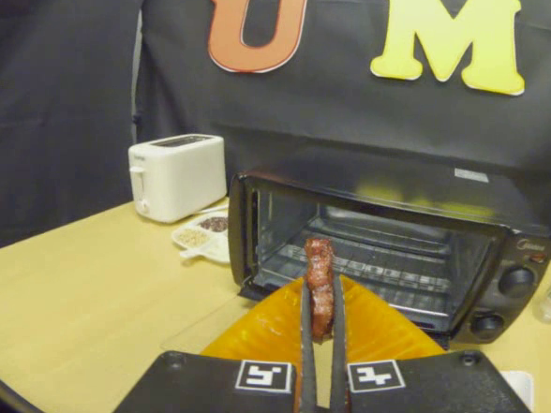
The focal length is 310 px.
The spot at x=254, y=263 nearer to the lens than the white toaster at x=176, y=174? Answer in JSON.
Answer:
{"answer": true}
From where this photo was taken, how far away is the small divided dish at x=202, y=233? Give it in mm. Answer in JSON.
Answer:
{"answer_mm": 522}
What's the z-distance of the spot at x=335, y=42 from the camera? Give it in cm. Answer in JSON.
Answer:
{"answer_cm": 57.7}
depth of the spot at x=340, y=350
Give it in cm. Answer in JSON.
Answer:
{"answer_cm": 8.8}
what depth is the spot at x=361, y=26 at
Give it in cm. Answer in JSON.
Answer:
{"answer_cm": 53.9}
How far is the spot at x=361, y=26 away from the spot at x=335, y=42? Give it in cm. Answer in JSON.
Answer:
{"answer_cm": 7.6}
